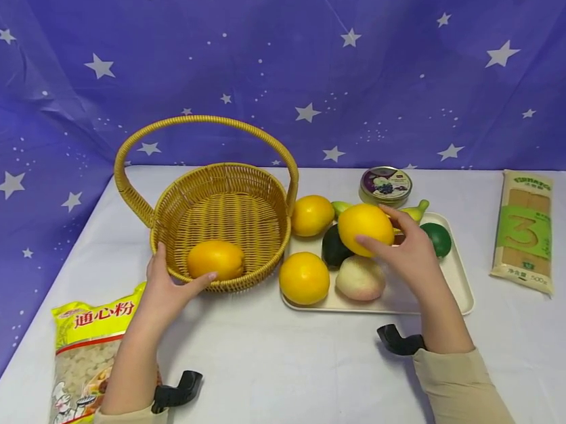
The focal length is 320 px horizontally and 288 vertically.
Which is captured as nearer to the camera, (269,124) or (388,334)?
(388,334)

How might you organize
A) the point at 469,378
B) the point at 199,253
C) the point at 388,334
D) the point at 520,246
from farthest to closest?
the point at 520,246 > the point at 199,253 > the point at 388,334 > the point at 469,378

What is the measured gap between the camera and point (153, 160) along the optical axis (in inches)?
28.57

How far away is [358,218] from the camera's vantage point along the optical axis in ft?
1.481

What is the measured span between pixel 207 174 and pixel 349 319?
385mm

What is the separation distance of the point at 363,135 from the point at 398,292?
344 mm

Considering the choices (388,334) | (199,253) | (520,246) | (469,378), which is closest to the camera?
(469,378)

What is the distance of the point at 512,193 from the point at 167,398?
701mm

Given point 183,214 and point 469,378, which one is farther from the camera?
point 183,214

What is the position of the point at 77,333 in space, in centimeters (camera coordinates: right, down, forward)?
(-28.4, 18.6, 43.8)

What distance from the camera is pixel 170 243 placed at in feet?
1.865

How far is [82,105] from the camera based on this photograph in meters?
0.561

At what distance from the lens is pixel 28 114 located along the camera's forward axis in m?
0.502

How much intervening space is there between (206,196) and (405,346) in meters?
0.455

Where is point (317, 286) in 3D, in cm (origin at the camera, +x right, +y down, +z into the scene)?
(5.1, 12.1, 46.3)

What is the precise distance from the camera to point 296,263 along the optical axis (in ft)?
1.568

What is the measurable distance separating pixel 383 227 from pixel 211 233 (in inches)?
12.21

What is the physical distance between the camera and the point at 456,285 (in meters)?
0.512

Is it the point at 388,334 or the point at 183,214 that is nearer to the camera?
the point at 388,334

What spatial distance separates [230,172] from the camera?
24.19 inches

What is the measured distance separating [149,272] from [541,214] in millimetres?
688

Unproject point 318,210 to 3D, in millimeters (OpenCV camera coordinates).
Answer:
(62, -4, 562)

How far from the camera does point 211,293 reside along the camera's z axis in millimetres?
514
